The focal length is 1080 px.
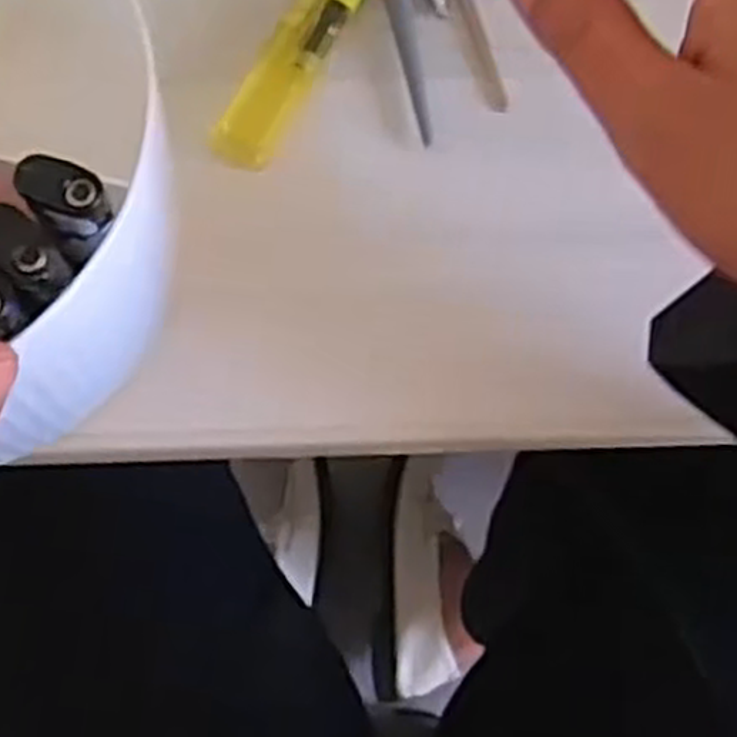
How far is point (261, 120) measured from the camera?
32.5cm

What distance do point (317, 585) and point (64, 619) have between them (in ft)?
1.60

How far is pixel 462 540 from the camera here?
1.02m

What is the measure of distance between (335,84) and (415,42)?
0.093 feet

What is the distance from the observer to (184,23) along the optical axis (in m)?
0.33

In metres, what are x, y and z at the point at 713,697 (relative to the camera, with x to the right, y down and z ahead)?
(0.154, 0.147, 0.503)

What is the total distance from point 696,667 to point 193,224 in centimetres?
32.7

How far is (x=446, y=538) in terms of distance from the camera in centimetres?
102.0

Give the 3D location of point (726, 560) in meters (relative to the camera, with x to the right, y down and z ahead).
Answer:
(0.163, 0.088, 0.512)

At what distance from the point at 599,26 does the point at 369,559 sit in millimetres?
842

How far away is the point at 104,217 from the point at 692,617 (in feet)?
1.27

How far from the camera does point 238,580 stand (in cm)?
53.8

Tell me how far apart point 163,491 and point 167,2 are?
278 mm

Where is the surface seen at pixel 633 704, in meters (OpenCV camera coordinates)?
(0.125, 0.159, 0.529)

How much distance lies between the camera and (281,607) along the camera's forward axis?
560 millimetres

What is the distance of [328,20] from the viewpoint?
334 mm

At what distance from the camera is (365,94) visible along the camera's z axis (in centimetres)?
33.5

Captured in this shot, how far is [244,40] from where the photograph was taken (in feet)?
1.12
